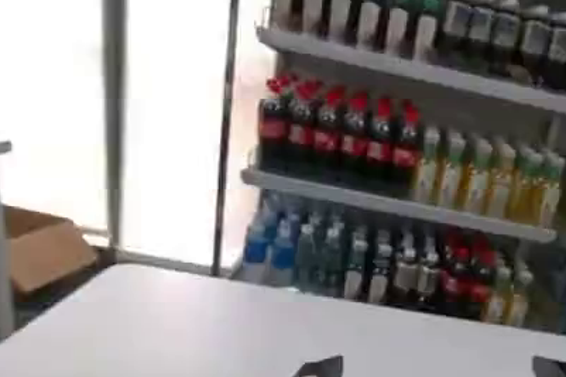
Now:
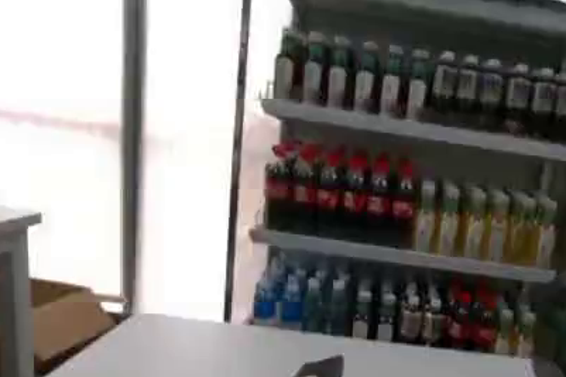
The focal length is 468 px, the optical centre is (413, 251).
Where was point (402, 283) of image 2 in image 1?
[399, 233]
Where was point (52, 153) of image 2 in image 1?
[26, 71]
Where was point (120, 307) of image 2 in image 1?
[105, 241]
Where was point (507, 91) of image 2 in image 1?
[523, 35]
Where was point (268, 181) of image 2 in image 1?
[262, 118]
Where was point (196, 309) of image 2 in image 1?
[184, 249]
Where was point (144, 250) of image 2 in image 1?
[129, 183]
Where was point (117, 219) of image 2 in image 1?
[100, 149]
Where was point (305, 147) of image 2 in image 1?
[302, 83]
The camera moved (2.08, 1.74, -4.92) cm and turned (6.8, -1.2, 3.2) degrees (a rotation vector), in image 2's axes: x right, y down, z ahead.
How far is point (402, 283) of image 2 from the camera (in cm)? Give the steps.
In image 1: (399, 233)
Lens distortion: small
Corrected for the turn = (399, 233) rotated by (-6.8, 1.2, -3.2) degrees = (409, 289)
Disparity in x = 409 − 402 = 7 px, too small to triangulate
Depth by eye ≈ 153.1 cm
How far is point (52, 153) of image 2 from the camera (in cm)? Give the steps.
In image 1: (26, 71)
Lens distortion: small
Corrected for the turn = (26, 71) rotated by (-6.8, 1.2, -3.2) degrees = (48, 155)
Disparity in x = 48 − 52 = -4 px, too small to triangulate
Depth by eye ≈ 188.6 cm
